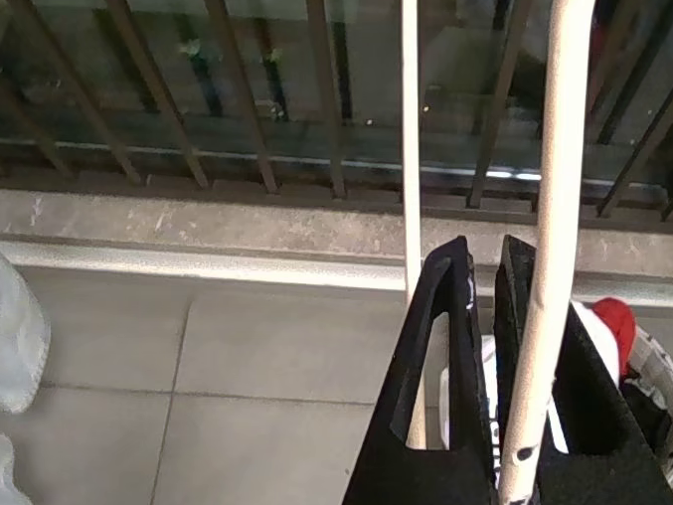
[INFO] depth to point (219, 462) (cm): 140
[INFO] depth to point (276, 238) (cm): 129
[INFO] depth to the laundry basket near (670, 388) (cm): 106
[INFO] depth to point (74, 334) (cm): 152
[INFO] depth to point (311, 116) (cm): 108
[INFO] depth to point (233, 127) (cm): 114
